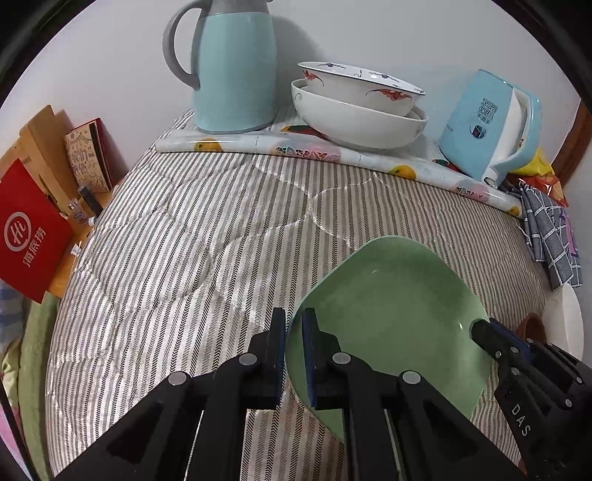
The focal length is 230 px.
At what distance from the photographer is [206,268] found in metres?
0.18

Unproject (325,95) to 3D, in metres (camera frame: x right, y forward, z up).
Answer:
(0.039, 0.216, 0.190)

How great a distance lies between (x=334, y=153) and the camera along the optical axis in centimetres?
24.0

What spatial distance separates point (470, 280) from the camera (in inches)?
7.30

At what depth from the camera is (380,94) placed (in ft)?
0.61

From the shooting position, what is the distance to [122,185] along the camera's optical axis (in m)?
0.23

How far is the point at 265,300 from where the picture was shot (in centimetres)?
16.7

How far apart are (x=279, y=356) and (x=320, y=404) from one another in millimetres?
26

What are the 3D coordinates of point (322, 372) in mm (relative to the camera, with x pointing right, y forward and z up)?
(11, 75, -42)

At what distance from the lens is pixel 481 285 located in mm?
182

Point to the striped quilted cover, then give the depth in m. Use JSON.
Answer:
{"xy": [207, 237], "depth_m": 0.193}

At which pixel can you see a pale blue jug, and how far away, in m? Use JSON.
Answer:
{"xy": [237, 74], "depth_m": 0.209}

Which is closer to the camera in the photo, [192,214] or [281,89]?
[192,214]

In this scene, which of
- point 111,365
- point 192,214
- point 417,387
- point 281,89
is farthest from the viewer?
point 281,89

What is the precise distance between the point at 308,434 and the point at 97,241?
27.0 centimetres

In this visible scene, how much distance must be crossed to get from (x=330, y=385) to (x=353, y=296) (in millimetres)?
91

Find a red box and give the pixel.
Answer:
(30, 229)

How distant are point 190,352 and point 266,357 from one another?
90 mm

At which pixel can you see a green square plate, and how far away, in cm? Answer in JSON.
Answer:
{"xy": [392, 303], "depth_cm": 15.8}

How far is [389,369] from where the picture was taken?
0.457 ft

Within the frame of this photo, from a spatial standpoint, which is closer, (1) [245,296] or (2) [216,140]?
(1) [245,296]
